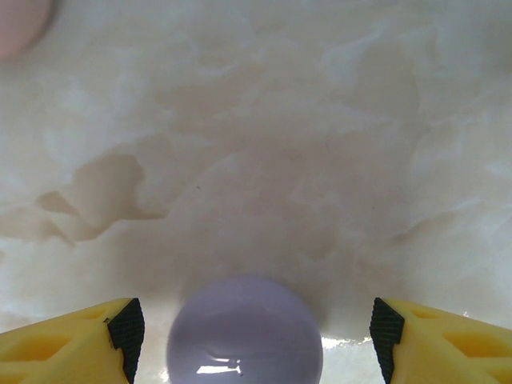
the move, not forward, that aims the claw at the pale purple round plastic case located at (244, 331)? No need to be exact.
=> 4mm left; 7mm down
